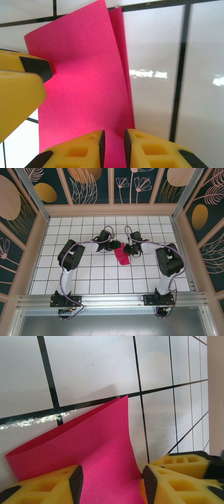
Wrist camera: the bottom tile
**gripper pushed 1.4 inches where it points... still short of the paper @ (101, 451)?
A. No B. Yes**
A.

